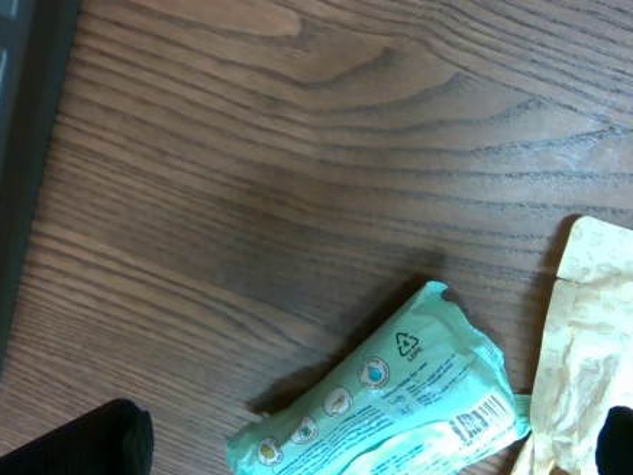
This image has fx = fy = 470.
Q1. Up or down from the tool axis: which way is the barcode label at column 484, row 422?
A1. Down.

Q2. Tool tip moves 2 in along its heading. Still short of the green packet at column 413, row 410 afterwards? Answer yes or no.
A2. Yes.

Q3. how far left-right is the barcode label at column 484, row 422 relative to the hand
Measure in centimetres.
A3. 4.9 cm to the right.

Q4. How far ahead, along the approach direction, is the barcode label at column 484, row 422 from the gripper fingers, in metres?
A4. About 0.077 m.

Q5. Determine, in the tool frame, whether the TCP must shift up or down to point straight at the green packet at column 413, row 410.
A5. Down.

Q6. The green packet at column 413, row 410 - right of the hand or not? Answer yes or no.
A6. Yes.

